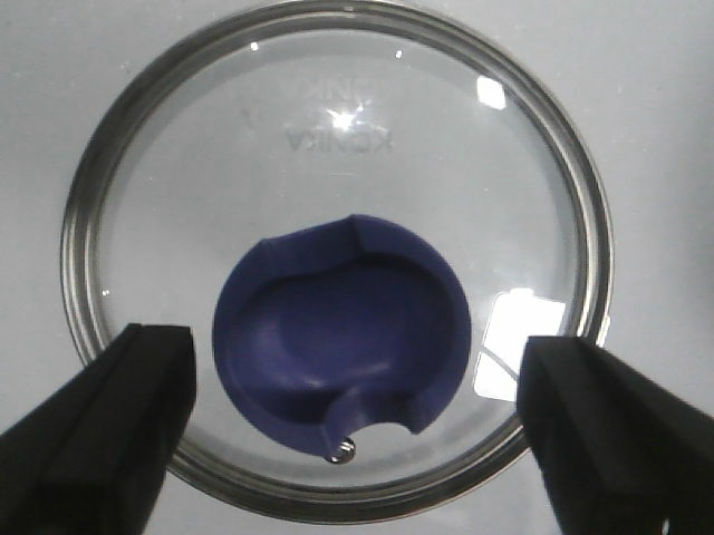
(1) Looking at this photo, what's the depth of the surface at 594,75 in cm? Just the number.
Solution: 17.7
(2) what's the real distance the surface at 518,195 to the surface at 296,144
Use cm. Just the number.
Solution: 7.6
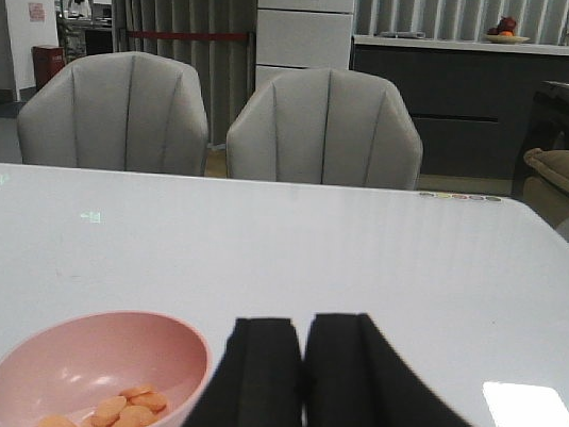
(3) Looking at this photo, what's the depth of the surface at 115,60 in cm? Just the number.
Solution: 139.6
(4) what's the real distance the surface at 67,386 to the surface at 115,60
Use cm. Just the number.
Solution: 118.3
